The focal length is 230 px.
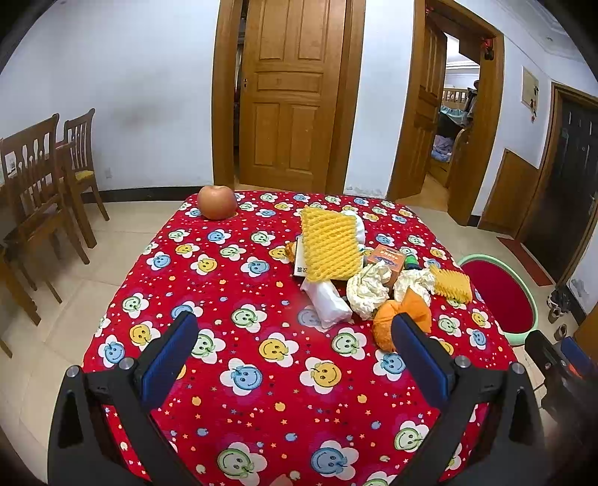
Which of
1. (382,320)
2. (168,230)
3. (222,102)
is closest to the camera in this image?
(382,320)

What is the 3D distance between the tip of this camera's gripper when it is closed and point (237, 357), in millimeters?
114

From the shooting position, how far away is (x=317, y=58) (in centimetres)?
126.9

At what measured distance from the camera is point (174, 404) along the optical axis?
5.76 inches

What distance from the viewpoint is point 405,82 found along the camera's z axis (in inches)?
45.05

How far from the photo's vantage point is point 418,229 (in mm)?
448

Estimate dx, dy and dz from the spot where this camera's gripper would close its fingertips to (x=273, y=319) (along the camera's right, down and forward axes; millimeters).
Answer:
(-25, 44, 114)

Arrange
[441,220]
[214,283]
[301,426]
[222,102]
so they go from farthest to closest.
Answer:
[441,220]
[222,102]
[214,283]
[301,426]

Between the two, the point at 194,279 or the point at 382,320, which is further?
the point at 194,279

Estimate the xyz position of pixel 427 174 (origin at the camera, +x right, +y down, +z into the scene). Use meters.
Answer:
(2.046, -1.131, 3.031)

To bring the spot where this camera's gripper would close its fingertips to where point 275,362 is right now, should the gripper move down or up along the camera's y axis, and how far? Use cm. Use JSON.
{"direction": "down", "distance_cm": 7.5}

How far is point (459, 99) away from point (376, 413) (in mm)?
4238

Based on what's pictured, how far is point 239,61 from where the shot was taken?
1.42 meters

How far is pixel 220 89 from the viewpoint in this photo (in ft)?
3.97

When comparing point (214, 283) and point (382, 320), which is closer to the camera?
point (382, 320)

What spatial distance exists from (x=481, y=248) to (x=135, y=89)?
10.107 ft

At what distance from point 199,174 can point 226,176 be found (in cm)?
21.6

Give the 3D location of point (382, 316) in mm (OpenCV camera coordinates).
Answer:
(89, 70, 217)

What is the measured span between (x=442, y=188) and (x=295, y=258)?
322.5cm

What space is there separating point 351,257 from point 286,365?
5.65 inches

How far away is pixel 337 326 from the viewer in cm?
23.8

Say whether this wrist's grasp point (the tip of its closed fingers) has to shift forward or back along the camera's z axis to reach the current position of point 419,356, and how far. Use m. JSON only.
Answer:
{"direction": "back", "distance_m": 0.055}

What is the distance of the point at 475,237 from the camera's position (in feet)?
5.39

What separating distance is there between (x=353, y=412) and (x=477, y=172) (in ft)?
7.33

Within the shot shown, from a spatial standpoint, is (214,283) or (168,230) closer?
(214,283)

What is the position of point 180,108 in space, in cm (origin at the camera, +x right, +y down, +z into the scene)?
(-82.0, -98.5, 126.1)

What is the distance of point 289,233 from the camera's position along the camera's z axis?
0.39 m
